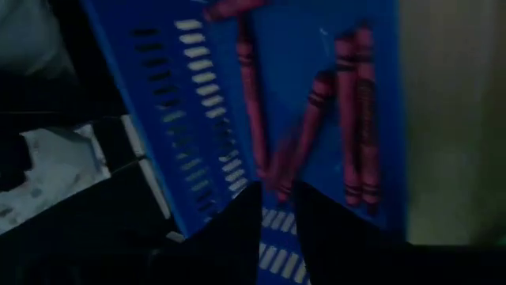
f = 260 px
To keep a tool well away from the pink-red crayon at <245, 43>, on which side of the red-pink crayon at <345, 43> should it wait, right or left in the image?
right
In an unmirrored copy of the camera image, which side of the red-pink crayon at <345, 43> would the pink-red crayon at <245, 43> appear on: left or right?
left
